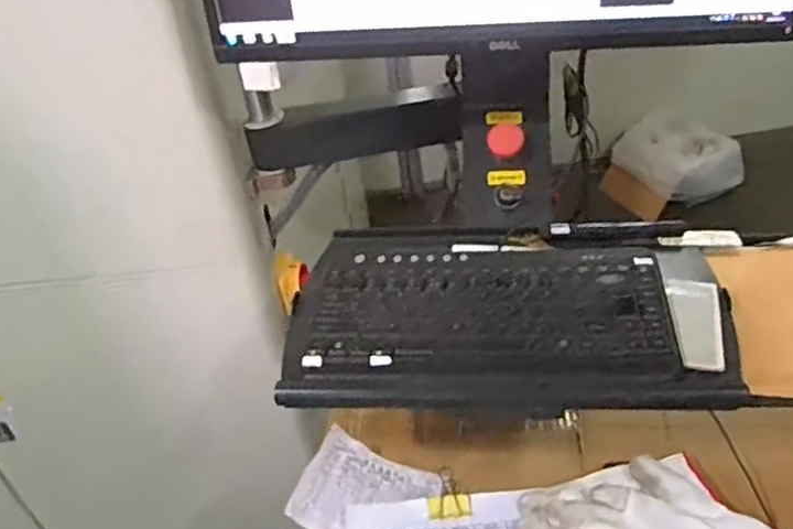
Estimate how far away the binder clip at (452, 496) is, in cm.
72.5
